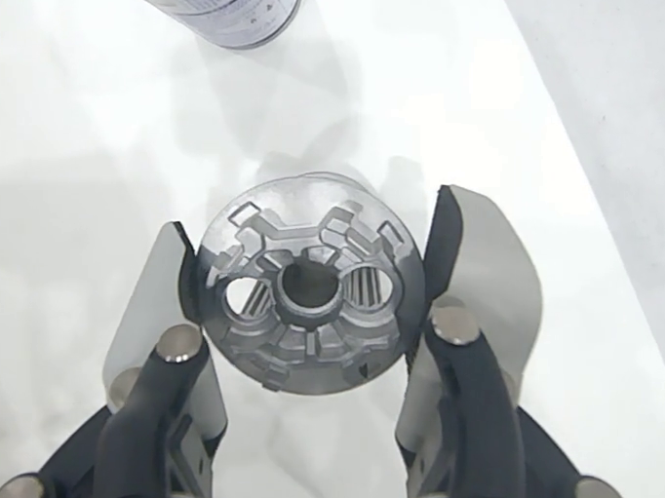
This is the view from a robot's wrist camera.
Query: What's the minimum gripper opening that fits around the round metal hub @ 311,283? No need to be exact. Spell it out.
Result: five centimetres
